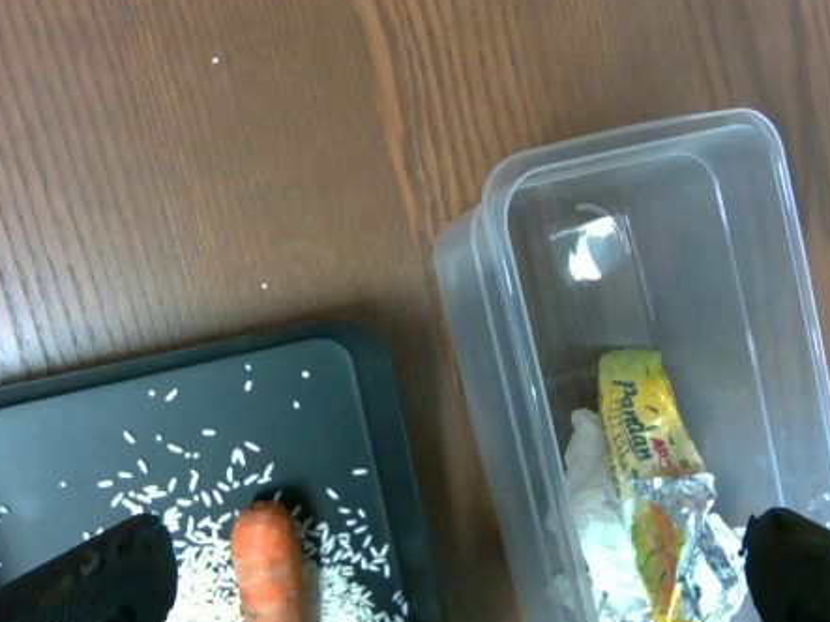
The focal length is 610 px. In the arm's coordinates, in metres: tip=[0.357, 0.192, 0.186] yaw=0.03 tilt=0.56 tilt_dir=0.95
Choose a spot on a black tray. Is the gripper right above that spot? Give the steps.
Black tray: pixel (40, 441)
Going straight down, the gripper lands at: (299, 395)
Error right in the picture ≈ -0.104 m
Error up in the picture ≈ -0.016 m
Picture right, in the arm's axes = (cos(yaw), sin(yaw)) = (cos(0.03), sin(0.03)) = (1.000, 0.030)
Picture up, in the arm's axes = (-sin(yaw), cos(yaw)) = (-0.030, 1.000)
Move = error right × picture right + error up × picture up = -0.104 × (1.000, 0.030) + (-0.016) × (-0.030, 1.000) = (-0.104, -0.019) m
New position = tip + move = (0.357, 0.192) + (-0.104, -0.019) = (0.253, 0.173) m
Length of the move = √((-0.104)² + (-0.019)²) = 0.106 m
Lined up (within 0.02 m)? 0.106 ≥ 0.02, so no
